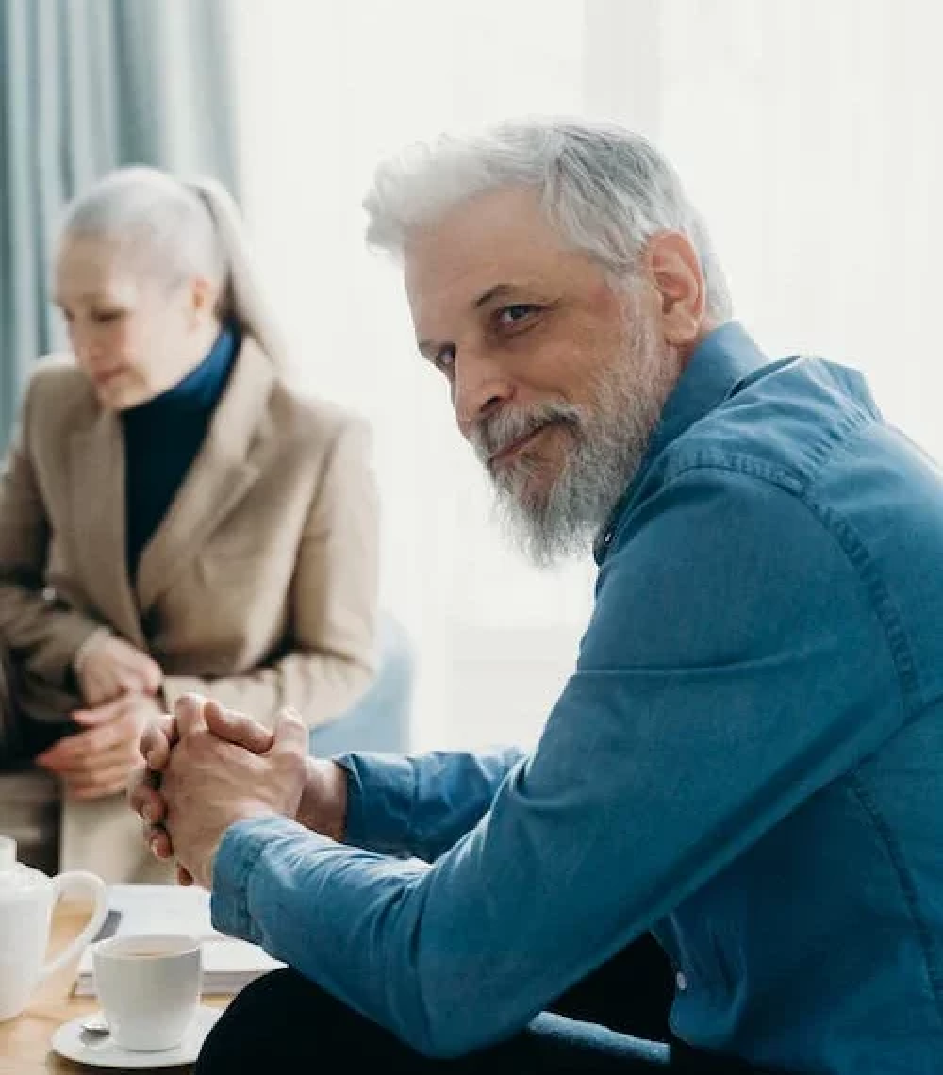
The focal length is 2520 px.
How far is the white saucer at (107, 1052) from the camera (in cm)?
155.9
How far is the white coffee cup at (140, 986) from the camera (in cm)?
155.1
